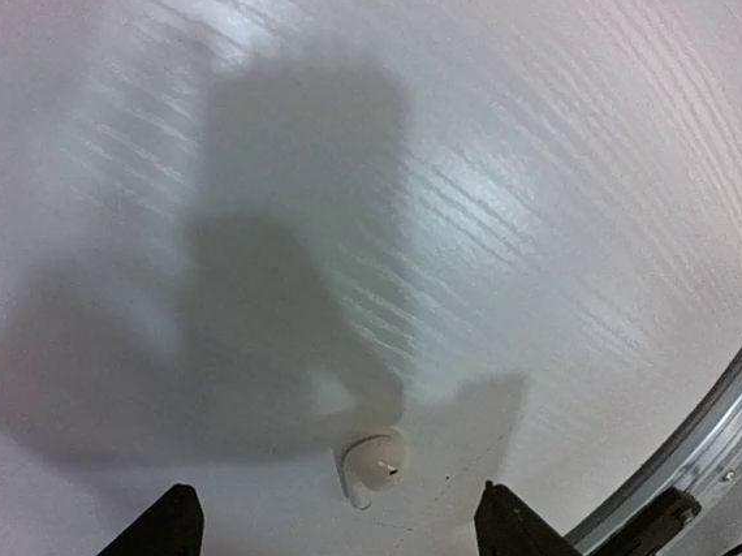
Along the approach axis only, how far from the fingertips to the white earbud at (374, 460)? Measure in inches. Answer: 0.9
